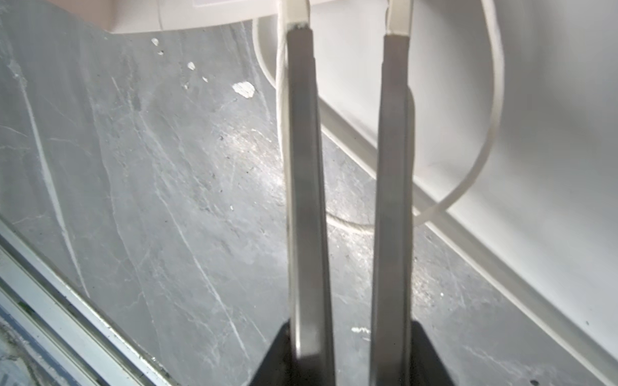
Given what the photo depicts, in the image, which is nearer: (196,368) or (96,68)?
(96,68)

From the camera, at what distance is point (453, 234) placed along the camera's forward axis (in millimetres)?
176

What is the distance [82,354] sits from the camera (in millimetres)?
292

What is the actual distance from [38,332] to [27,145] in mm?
135

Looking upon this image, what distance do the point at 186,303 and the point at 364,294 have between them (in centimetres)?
12.2

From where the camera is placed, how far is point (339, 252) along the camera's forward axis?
0.202m

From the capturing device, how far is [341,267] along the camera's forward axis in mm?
204

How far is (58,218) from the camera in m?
0.270

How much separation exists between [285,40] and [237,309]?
0.187 metres

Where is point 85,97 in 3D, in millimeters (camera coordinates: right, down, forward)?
(-145, -60, 235)

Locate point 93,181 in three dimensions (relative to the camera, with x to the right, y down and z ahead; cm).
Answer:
(-14.4, -0.9, 25.1)

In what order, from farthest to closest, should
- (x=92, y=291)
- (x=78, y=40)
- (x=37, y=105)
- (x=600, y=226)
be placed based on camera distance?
1. (x=92, y=291)
2. (x=37, y=105)
3. (x=78, y=40)
4. (x=600, y=226)

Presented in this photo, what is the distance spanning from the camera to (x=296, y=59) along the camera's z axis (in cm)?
8.5

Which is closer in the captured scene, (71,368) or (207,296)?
(207,296)

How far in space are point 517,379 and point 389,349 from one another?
158 mm

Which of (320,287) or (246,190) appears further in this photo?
(246,190)

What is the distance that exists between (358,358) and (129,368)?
0.172 m

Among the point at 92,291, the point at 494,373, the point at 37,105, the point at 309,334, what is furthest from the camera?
the point at 92,291

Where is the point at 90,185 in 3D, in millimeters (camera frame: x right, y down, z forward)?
(-146, -7, 252)

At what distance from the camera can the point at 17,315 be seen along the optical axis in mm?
305

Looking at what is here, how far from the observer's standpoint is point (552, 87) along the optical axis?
140 millimetres

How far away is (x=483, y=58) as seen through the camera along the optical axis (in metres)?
0.146

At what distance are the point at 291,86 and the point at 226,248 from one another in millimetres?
161
